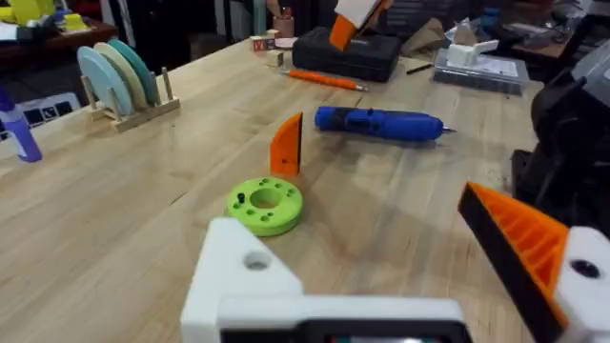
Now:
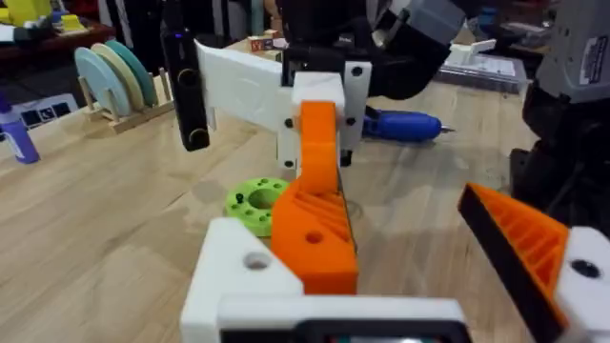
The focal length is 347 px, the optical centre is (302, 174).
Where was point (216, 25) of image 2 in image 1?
[219, 24]
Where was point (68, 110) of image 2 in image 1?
[70, 109]
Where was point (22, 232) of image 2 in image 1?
[24, 231]
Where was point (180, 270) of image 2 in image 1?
[181, 270]
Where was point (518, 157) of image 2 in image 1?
[519, 158]
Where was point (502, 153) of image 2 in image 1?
[504, 155]
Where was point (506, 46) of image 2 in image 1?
[508, 47]
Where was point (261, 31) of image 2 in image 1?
[263, 31]
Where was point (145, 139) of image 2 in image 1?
[147, 138]
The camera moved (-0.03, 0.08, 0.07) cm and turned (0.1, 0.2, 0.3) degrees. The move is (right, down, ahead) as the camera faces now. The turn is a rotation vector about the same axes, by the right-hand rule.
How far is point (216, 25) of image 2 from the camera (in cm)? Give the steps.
Same point in image 1: (219, 24)
Lens distortion: small
Without the rotation = (219, 24) rotated by (-0.1, -0.2, -0.3) degrees = (217, 25)
Parallax in x = 217 - 216 = 1 px, too small to triangulate
Depth: about 260.4 cm
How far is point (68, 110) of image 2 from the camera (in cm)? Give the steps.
Same point in image 1: (70, 109)
Lens distortion: small
Without the rotation = (70, 109) rotated by (-0.1, -0.2, -0.3) degrees = (68, 111)
Parallax in y = 111 - 110 = 1 px, too small to triangulate
Depth: about 139.5 cm
